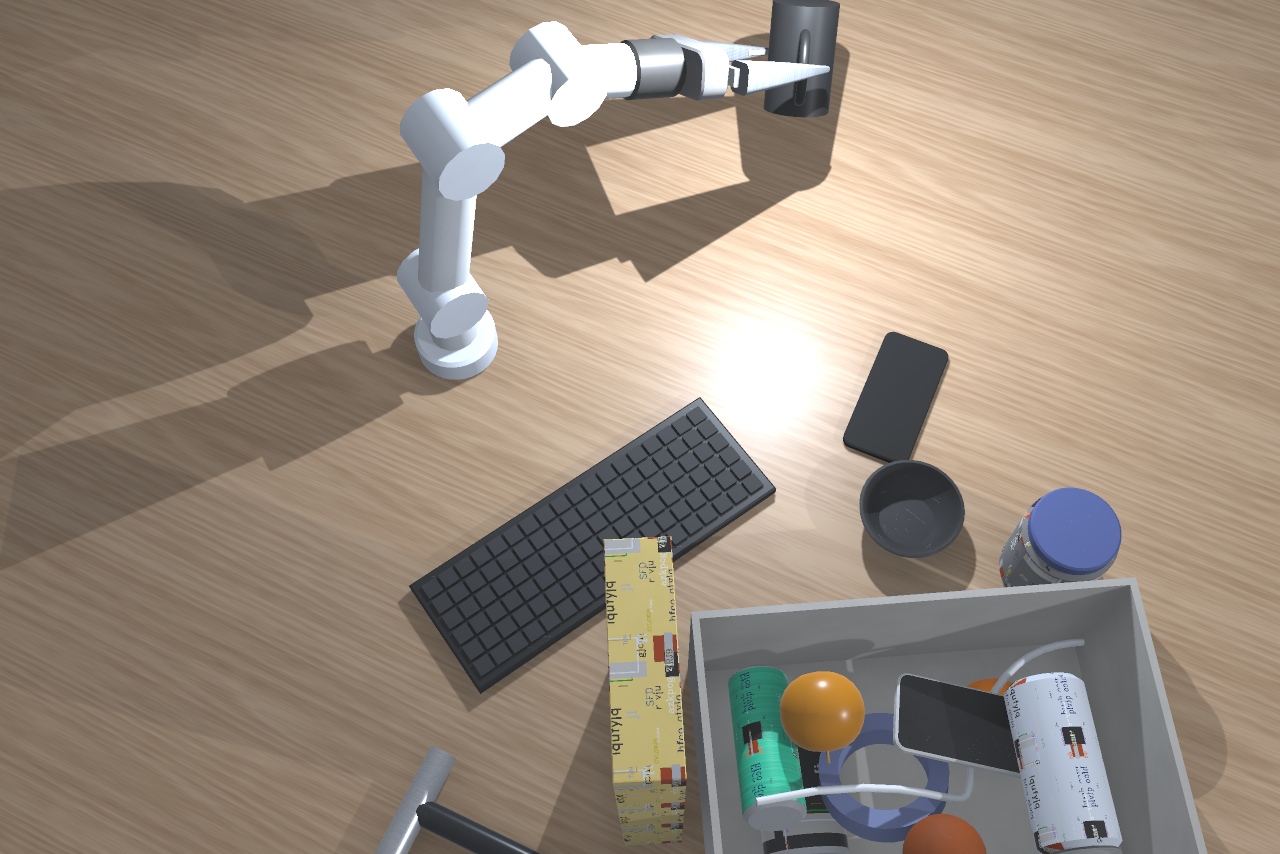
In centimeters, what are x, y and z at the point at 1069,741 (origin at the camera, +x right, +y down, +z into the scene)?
(34.1, 25.0, 102.0)

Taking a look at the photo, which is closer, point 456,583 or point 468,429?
point 456,583

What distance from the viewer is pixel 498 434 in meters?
1.353

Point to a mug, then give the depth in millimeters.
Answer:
(803, 44), 1284 millimeters

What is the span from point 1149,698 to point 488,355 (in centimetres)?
72.5

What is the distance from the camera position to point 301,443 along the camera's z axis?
1.353m

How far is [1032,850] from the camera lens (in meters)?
1.157

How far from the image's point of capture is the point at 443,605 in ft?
4.113

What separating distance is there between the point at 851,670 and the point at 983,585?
6.36 inches

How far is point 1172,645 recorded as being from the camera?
1241 millimetres

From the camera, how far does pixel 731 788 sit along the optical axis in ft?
3.890

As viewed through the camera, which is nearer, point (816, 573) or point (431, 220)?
point (431, 220)

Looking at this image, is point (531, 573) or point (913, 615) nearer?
point (913, 615)

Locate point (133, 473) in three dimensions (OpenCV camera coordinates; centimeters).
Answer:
(-52.8, 4.9, 134.1)

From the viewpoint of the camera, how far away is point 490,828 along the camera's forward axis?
117.7 cm

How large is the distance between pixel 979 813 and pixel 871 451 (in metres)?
0.369

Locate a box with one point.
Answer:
(645, 690)

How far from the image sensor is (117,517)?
131.9 centimetres

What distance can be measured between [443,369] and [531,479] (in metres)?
0.153
